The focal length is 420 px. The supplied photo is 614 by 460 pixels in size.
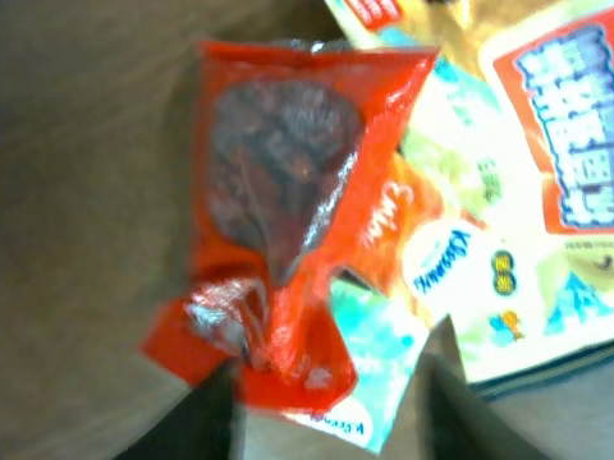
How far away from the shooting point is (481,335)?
0.188 meters

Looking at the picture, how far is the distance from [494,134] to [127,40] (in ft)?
0.585

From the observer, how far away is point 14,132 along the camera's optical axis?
8.78 inches

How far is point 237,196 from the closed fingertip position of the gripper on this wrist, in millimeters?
74

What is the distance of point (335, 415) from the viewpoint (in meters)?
0.192

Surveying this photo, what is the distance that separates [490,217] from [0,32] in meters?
0.254

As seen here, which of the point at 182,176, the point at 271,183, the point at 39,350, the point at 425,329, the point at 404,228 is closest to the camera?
the point at 271,183

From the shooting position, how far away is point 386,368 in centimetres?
18.6

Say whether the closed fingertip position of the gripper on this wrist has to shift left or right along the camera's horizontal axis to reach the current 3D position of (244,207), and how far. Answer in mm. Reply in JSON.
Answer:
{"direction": "left", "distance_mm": 26}

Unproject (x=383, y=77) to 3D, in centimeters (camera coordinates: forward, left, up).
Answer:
(12.8, -2.4, 4.8)

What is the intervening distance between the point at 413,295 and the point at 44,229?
196 mm

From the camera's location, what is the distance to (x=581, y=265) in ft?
0.530

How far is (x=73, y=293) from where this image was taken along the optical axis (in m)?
0.233

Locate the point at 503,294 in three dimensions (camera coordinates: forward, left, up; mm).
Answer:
(180, -88, -29)

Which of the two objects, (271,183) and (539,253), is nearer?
(271,183)

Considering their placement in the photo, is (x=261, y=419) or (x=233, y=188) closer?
(x=233, y=188)

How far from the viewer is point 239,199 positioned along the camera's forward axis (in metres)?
0.145

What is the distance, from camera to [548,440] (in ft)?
0.687

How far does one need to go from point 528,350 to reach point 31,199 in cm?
25.8

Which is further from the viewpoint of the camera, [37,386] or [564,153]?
[37,386]

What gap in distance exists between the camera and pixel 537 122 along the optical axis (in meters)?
0.159

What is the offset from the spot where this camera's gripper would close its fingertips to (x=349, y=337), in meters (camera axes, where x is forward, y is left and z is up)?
(0.090, -0.014, -0.015)

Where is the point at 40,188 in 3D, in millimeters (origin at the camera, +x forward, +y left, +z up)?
(226, 140, 22)

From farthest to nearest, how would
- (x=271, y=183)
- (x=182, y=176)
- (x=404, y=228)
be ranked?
(x=182, y=176), (x=404, y=228), (x=271, y=183)

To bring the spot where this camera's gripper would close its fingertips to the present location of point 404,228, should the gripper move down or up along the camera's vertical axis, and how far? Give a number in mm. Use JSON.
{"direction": "up", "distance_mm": 35}

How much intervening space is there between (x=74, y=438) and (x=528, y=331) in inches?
10.00

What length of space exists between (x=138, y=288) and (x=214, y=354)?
0.066 metres
